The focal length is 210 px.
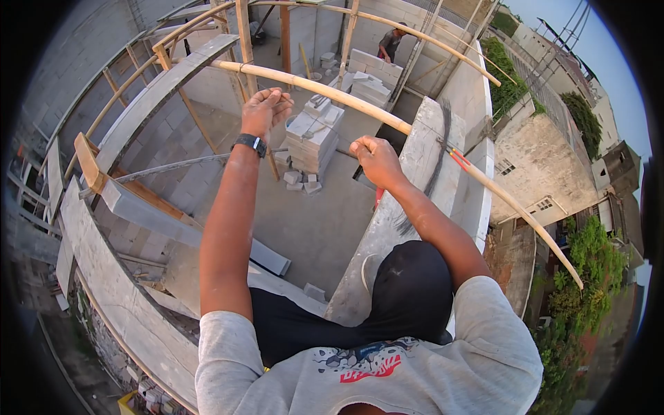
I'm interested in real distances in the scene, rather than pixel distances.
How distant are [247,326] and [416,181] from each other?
2.716ft

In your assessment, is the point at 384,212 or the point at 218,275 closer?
the point at 218,275

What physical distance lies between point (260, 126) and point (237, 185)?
11.4 cm

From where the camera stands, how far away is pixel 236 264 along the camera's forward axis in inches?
12.01

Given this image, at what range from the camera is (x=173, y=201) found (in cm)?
197.4

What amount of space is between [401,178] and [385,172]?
32mm

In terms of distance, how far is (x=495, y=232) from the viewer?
234.57 inches

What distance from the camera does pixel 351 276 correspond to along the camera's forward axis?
2.353ft

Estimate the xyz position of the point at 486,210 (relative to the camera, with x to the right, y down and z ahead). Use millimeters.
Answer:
(847, -2, 945)

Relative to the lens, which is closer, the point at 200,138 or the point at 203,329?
the point at 203,329

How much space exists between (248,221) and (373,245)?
51.4 cm

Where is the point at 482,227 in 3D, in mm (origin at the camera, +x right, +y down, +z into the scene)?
(793, 88, 916)

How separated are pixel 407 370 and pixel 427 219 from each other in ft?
0.827

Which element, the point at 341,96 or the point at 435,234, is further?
the point at 341,96

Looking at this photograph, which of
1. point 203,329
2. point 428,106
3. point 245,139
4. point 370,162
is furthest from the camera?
point 428,106

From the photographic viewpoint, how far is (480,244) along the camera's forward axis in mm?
902

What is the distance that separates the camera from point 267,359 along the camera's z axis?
287 millimetres

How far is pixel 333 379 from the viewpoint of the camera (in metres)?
0.240

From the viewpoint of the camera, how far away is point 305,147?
2.072 meters

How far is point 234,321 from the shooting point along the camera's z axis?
238 millimetres

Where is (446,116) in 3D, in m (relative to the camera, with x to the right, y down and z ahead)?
(0.648, -0.533, 0.988)

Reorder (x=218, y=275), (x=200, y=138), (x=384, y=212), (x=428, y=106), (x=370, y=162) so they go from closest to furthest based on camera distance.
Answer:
(x=218, y=275)
(x=370, y=162)
(x=384, y=212)
(x=428, y=106)
(x=200, y=138)

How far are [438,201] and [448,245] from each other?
0.564 meters
